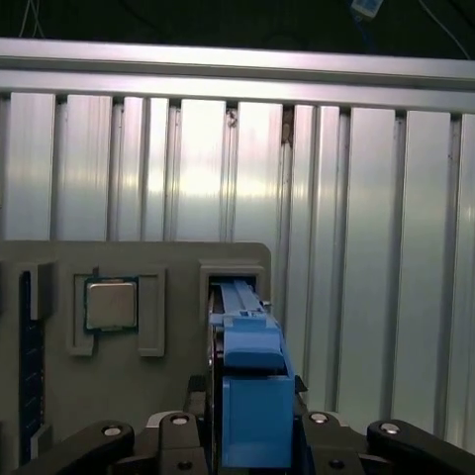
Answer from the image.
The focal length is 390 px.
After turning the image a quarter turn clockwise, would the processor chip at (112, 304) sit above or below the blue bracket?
Above
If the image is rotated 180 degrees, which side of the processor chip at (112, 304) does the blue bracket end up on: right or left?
Left
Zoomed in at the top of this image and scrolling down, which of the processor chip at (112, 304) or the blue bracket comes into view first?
The processor chip
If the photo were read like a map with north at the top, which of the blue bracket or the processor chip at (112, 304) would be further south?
The blue bracket
